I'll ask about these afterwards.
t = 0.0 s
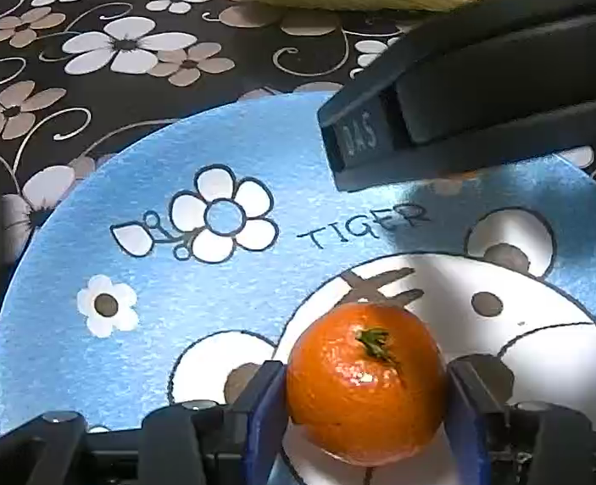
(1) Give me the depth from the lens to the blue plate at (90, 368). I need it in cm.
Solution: 18.5
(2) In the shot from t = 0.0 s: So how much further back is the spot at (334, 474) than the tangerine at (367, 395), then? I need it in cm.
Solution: 3.5
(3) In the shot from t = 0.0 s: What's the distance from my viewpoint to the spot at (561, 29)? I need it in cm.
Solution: 6.5
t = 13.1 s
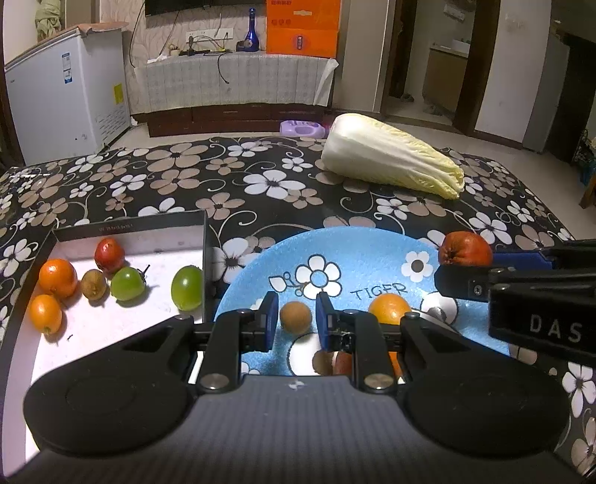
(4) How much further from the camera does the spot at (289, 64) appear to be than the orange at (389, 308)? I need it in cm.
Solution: 120.1
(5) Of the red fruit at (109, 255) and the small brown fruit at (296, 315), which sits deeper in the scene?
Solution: red fruit
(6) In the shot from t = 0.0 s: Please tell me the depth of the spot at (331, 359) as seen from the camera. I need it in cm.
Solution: 13.8
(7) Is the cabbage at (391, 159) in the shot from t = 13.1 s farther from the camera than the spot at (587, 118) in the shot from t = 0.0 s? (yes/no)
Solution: Yes
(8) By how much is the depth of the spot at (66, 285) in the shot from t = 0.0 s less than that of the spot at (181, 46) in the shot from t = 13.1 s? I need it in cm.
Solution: 134.5
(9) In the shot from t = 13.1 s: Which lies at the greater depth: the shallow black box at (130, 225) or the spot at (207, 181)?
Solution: spot at (207, 181)
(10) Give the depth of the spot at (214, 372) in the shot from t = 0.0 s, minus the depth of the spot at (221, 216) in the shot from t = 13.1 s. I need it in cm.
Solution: -10.2
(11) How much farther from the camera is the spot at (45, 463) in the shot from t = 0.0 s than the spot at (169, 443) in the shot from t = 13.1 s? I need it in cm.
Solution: 4.4
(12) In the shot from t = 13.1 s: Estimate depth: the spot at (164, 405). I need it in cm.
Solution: 4.7
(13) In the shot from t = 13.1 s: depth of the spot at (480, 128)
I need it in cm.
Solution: 211.5
